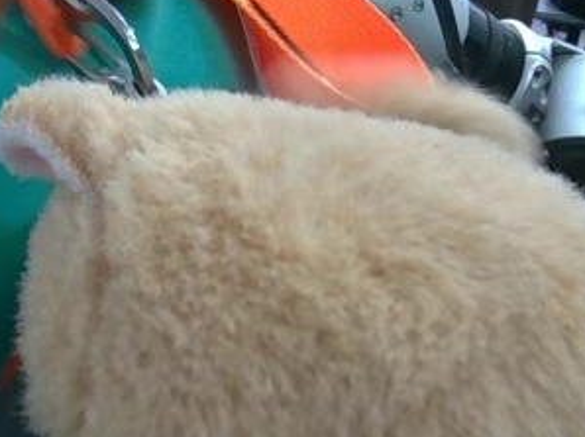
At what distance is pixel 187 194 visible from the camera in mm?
63

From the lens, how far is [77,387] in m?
0.062

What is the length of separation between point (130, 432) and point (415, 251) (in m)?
0.027

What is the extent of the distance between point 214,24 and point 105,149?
0.071m

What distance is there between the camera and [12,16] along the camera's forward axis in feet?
0.320

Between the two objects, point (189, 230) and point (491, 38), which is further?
point (491, 38)

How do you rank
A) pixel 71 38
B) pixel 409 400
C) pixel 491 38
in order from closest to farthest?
pixel 409 400 < pixel 71 38 < pixel 491 38

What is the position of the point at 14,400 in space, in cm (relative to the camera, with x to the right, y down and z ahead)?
(-2.7, 1.8, 7.3)

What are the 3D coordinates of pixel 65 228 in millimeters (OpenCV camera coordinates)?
(-20, 1, 67)

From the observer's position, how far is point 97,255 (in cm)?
6.3

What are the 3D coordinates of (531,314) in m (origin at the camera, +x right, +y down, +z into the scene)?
(0.019, 0.008, 0.061)

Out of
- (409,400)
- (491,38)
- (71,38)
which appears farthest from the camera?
(491,38)

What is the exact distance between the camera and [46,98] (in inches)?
2.83

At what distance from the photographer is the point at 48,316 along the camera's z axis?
0.214 feet

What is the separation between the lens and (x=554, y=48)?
38.2 centimetres

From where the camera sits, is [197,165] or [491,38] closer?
[197,165]

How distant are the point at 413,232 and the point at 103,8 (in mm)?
55

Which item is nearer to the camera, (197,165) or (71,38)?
(197,165)

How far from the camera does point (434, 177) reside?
6.9 cm

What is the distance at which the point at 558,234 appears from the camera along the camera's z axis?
6.7cm

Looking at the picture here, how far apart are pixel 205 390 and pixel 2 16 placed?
0.063 metres

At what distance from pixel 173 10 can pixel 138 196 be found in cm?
6.4
